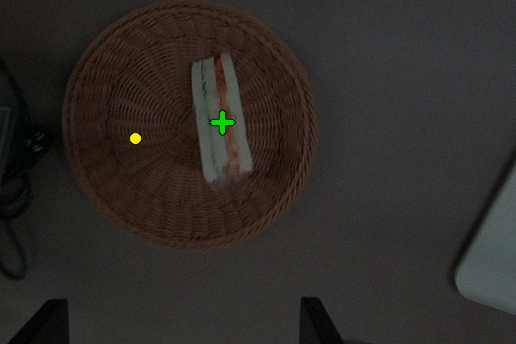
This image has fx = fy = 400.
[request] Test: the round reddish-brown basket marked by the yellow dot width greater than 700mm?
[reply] no
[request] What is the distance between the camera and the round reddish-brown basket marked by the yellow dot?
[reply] 503mm
